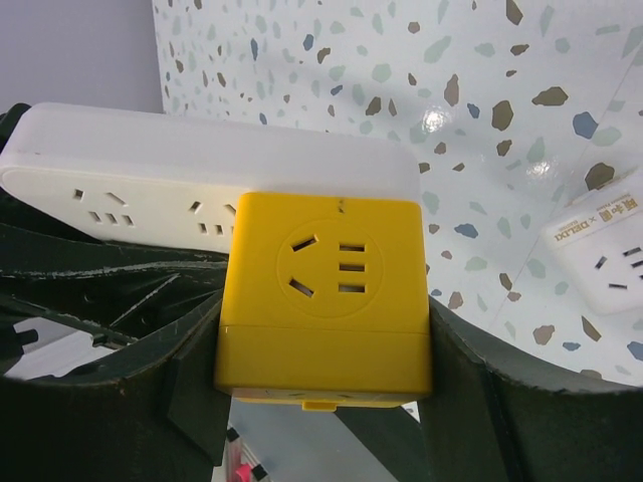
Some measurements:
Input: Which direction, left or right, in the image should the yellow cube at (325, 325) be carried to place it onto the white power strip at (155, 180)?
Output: left
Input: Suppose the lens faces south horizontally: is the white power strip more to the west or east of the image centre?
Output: east
